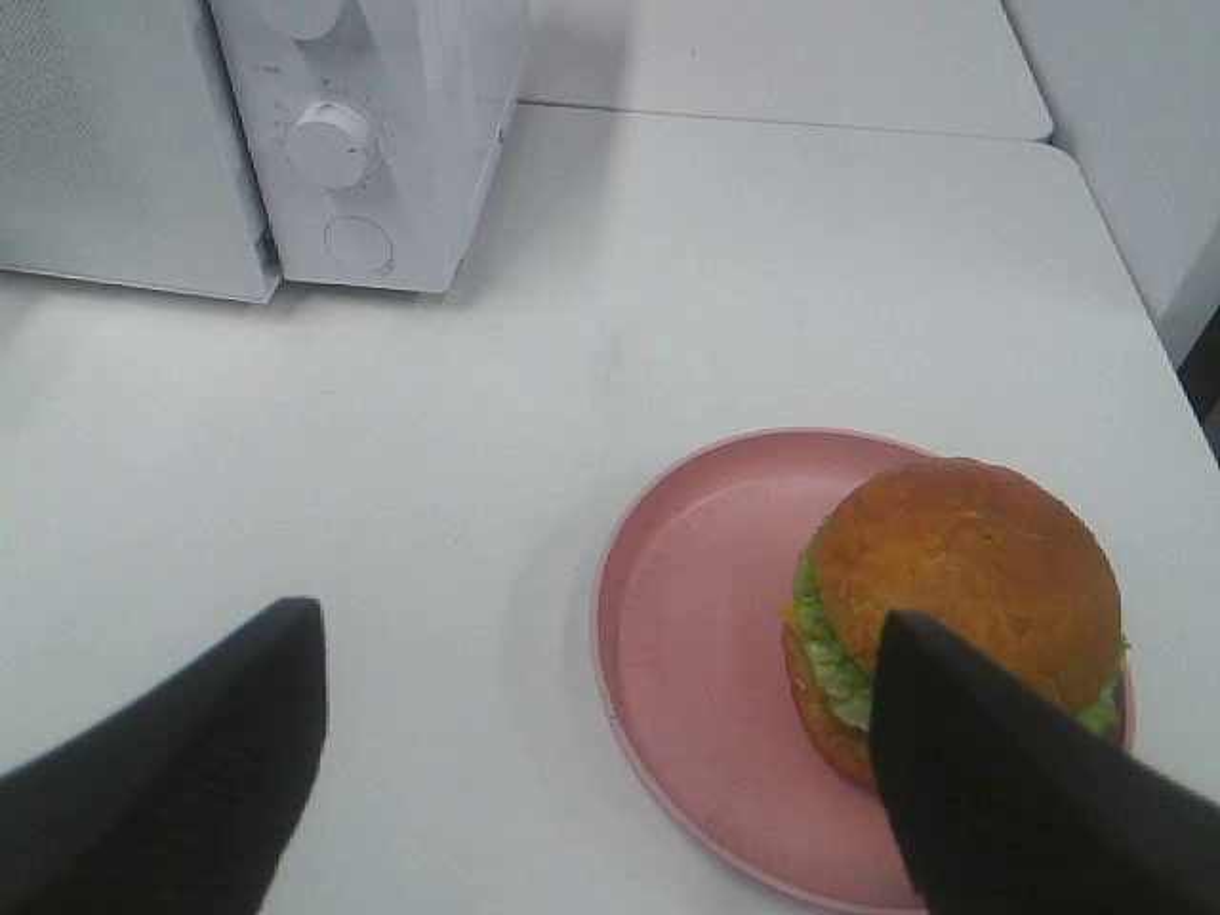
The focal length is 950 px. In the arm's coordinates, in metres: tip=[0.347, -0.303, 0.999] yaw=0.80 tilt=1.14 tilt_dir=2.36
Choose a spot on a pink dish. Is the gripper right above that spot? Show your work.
Pink dish: at (694, 647)
Where the gripper would land: below the image
Error right in the image ≈ 0.047 m
Error up in the image ≈ 0.149 m
Image right, in the arm's axes = (cos(yaw), sin(yaw)) = (cos(0.80), sin(0.80)) = (0.697, 0.717)
Image up, in the arm's axes = (-sin(yaw), cos(yaw)) = (-0.717, 0.697)
Move = error right * image right + error up * image up = 0.047 * (0.697, 0.717) + 0.149 * (-0.717, 0.697) = (-0.074, 0.138) m
Goal = tip + move = (0.347, -0.303) + (-0.074, 0.138) = (0.273, -0.165) m
Length of the move = sqrt((-0.074)^2 + 0.138^2) = 0.157 m
Lined up (within 0.02 m)? 0.157 >= 0.02, so no
